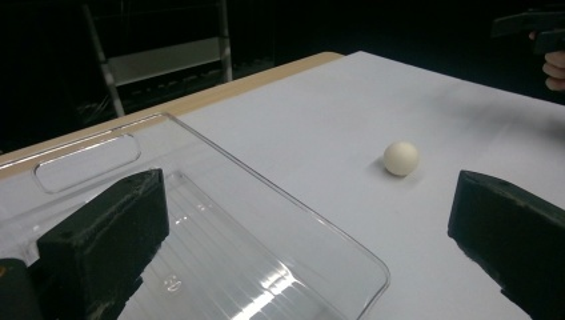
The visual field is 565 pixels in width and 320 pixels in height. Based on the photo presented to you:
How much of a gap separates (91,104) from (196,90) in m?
0.759

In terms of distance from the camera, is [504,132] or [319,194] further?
[504,132]

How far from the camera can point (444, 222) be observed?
29.4cm

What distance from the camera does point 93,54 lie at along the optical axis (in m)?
1.487

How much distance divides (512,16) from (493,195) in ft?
1.573

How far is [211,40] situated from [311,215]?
6.880 feet

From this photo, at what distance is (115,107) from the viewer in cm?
160.7

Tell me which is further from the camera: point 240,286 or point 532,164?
point 532,164

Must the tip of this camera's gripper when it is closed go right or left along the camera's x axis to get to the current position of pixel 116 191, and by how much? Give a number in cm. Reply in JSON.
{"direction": "left", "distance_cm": 5.1}

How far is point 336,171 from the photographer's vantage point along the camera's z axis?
0.357m

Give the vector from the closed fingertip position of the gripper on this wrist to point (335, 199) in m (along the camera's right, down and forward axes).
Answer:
(0.048, 0.035, 0.203)

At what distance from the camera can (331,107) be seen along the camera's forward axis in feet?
1.628

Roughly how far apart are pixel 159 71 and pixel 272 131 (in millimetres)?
1686

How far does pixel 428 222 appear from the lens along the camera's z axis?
11.56 inches

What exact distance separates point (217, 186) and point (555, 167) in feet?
1.398

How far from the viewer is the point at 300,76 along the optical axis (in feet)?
1.973

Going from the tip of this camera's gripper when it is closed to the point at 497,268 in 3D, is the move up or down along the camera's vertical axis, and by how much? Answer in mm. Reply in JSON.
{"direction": "down", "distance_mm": 18}

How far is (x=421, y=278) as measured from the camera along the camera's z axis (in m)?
0.245

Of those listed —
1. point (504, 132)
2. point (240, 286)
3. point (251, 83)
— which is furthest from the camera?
point (251, 83)

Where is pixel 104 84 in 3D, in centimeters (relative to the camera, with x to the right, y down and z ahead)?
(-96.5, -41.0, 155.6)

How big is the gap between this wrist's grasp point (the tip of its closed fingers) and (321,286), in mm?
156

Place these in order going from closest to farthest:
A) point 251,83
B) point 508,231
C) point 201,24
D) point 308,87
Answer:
point 508,231
point 308,87
point 251,83
point 201,24

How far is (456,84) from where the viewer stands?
595 millimetres

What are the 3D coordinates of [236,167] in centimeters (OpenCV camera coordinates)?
(-3.8, 0.6, 23.9)

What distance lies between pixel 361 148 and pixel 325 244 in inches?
8.86

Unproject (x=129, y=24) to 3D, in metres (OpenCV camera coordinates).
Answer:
(-0.952, -0.846, 1.790)

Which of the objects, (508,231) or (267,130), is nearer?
(508,231)
